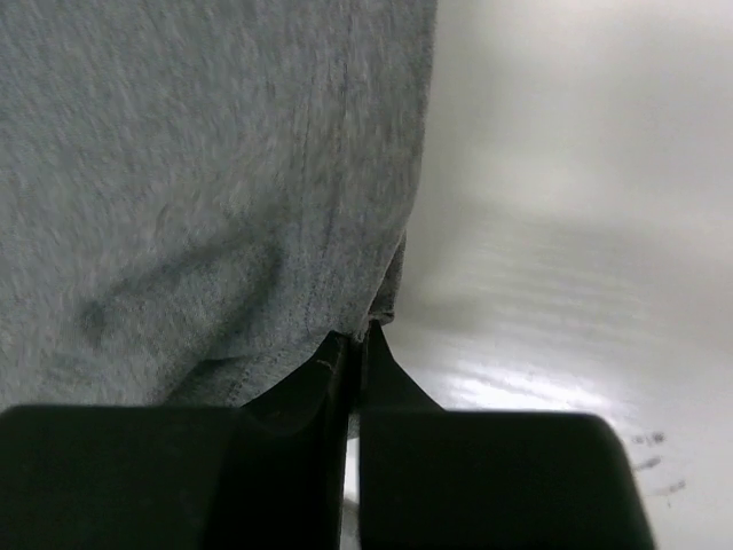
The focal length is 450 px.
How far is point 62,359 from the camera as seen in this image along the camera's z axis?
0.510ft

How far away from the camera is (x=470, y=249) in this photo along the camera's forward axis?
0.143m

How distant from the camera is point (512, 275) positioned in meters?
0.144

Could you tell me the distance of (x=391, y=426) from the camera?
33 mm

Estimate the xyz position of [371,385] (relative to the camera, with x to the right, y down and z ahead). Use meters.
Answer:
(-0.001, 0.023, 0.090)

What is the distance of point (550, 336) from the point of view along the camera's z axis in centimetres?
14.8

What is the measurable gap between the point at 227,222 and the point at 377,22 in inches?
2.65

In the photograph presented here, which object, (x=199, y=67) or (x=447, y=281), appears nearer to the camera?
(x=199, y=67)

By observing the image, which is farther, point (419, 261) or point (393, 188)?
point (419, 261)

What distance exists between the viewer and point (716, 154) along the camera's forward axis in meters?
0.128

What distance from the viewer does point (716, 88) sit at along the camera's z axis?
0.406 feet

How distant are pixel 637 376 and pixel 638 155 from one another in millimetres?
73

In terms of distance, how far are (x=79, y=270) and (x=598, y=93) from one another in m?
0.169

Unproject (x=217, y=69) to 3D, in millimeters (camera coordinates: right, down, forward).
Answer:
(-44, -56, 123)

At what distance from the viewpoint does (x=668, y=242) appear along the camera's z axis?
0.448 ft

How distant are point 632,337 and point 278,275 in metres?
0.116

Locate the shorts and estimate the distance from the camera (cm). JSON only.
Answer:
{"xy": [219, 195], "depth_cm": 12.8}
